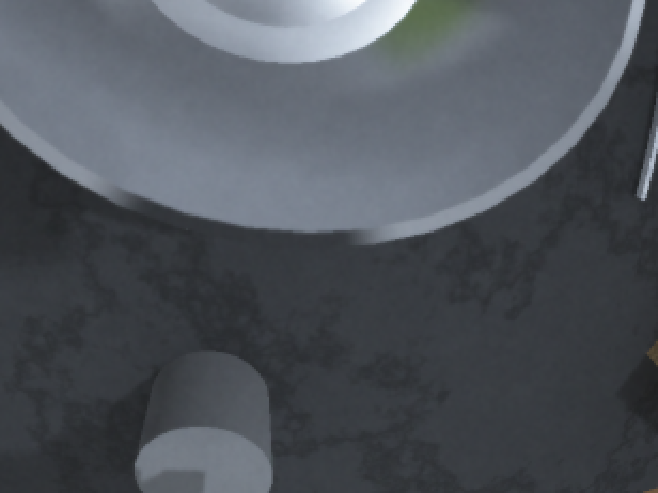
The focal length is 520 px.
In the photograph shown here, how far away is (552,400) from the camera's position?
17.5cm

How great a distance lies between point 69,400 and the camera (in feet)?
0.480

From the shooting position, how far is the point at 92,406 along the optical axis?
14.9 centimetres

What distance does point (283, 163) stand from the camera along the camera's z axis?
0.343ft

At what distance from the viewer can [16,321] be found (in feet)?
0.436

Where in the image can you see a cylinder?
(206,434)

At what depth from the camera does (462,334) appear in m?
0.158

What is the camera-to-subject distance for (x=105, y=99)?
93 mm
